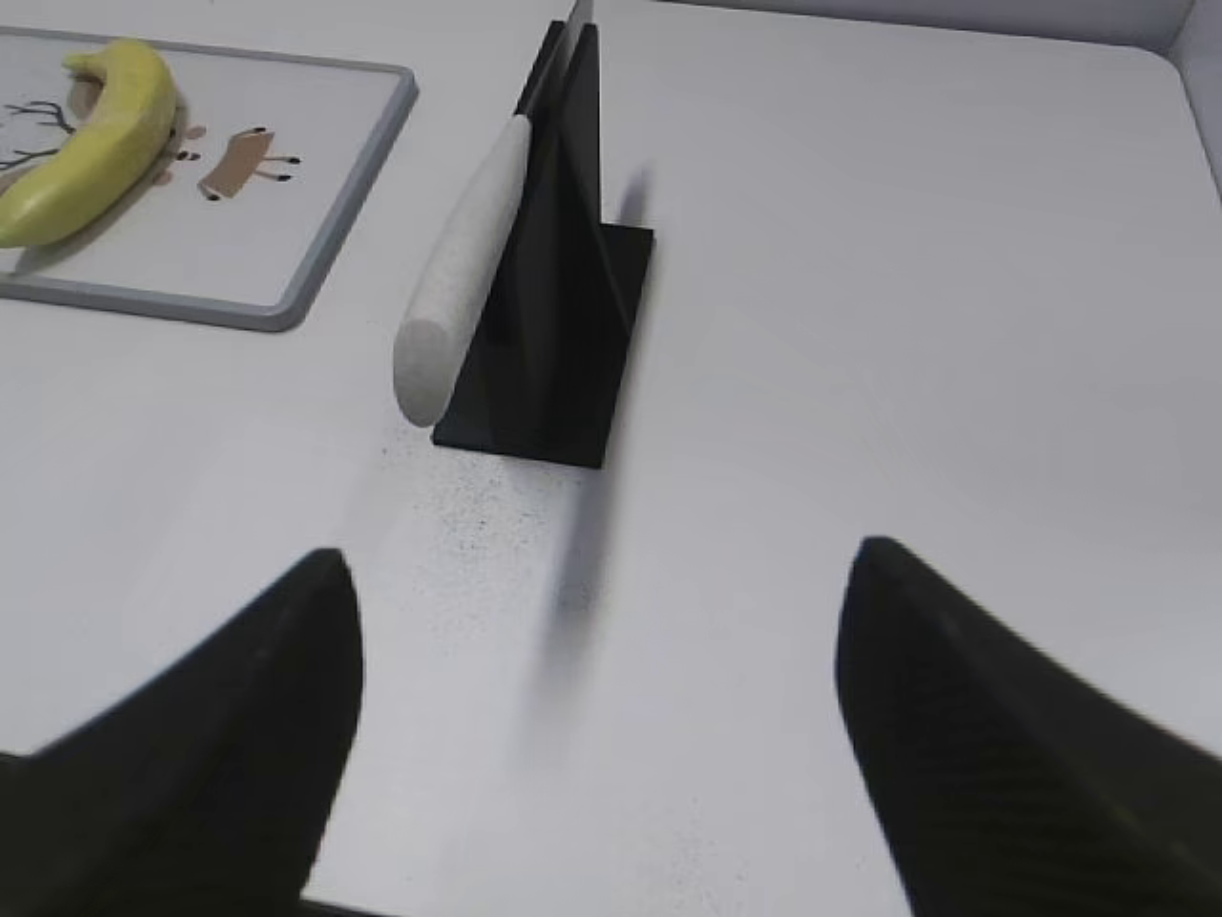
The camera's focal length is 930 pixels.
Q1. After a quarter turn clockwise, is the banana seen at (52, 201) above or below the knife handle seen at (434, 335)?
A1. Above.

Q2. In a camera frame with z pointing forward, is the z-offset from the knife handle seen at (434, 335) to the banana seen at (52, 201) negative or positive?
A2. Positive.

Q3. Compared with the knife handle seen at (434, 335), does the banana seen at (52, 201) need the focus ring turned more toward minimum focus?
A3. No.

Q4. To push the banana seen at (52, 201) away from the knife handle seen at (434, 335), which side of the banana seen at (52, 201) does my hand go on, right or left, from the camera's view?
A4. Right.

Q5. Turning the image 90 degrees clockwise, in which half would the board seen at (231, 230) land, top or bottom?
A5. Top.

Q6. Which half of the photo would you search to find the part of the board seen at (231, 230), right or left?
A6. Left.

